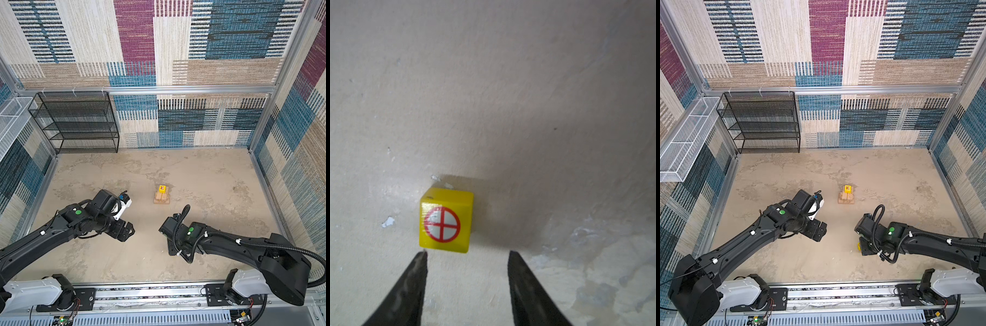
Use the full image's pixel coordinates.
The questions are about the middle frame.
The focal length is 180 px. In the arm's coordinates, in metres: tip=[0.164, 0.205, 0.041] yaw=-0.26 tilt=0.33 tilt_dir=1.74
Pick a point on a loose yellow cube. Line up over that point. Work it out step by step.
Loose yellow cube: pixel (446, 220)
Where the gripper would land: (468, 251)
Offset right in the image ≈ -0.012 m
Offset up in the image ≈ 0.017 m
Image right, in the arm's axes = (cos(yaw), sin(yaw)) = (cos(-0.26), sin(-0.26)) = (0.966, -0.257)
Image up, in the arm's axes = (-sin(yaw), cos(yaw)) = (0.257, 0.966)
Move = offset right × image right + offset up × image up = -0.012 × (0.966, -0.257) + 0.017 × (0.257, 0.966) = (-0.007, 0.020) m
Target = tip + move = (0.164, 0.205) + (-0.007, 0.020) = (0.157, 0.225) m
Distance to move = √((-0.007)² + 0.020²) = 0.021 m
Lined up to begin with (within 0.02 m)? 0.021 ≥ 0.02, so no
